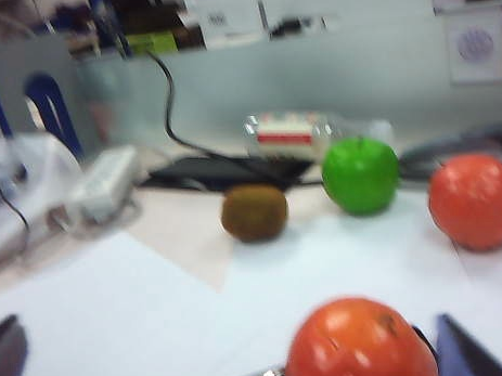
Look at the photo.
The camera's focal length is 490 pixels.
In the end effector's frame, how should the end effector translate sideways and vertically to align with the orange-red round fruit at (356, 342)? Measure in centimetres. right by 4.8; down by 13.7
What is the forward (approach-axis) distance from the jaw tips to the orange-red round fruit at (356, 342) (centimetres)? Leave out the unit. 9.1
